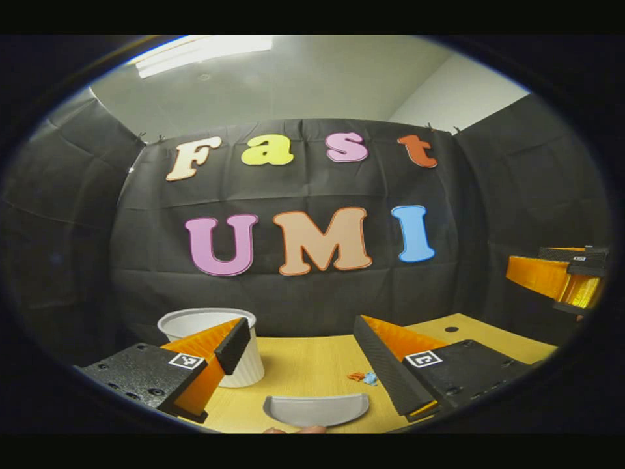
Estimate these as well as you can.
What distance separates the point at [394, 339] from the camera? 8.6 centimetres
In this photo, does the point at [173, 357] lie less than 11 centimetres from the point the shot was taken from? yes
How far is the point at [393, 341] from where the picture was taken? 8.4 centimetres
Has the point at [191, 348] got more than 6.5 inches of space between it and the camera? no
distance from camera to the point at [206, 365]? 5.9 centimetres
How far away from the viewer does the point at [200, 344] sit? 7.7 centimetres
